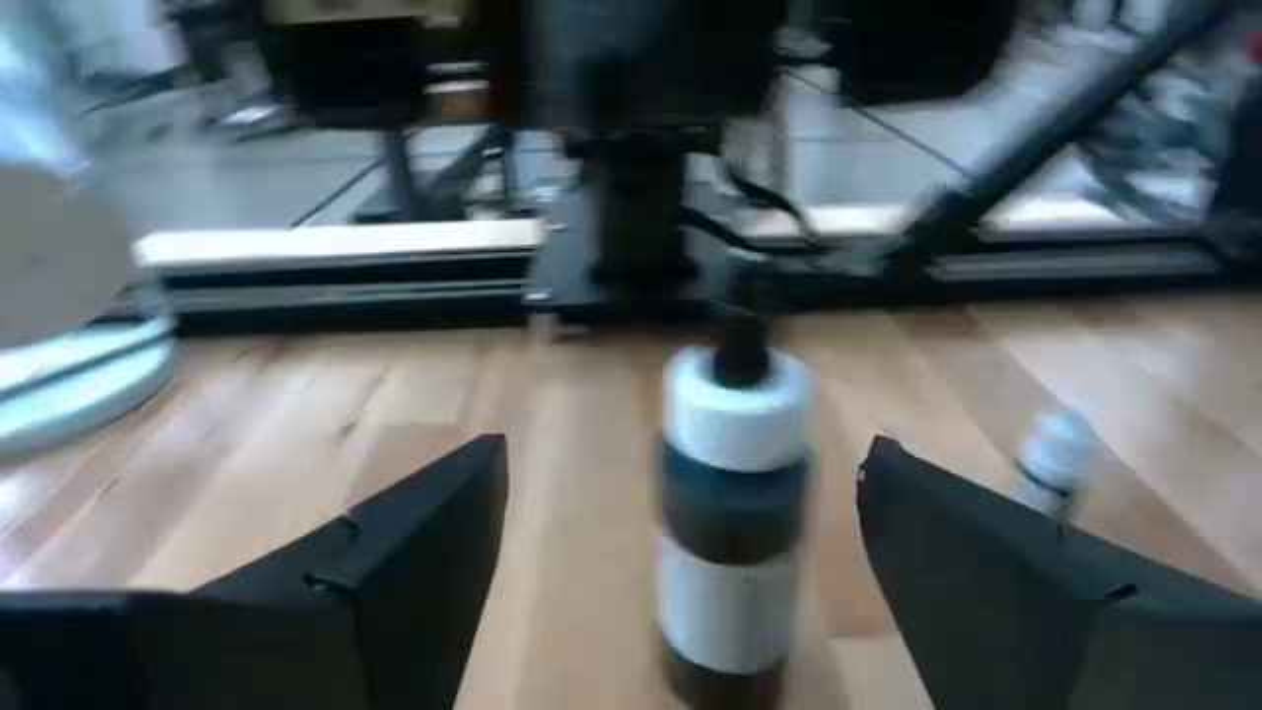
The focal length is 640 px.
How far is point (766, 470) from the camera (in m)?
0.126
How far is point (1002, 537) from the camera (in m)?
0.071
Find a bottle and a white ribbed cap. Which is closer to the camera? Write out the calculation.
Bottle: pixel (1057, 450), depth ≈ 20.0 cm
White ribbed cap: pixel (738, 430), depth ≈ 12.2 cm
Compare the depths: 12.2 < 20.0
Closer to the camera: white ribbed cap
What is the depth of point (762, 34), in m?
0.136
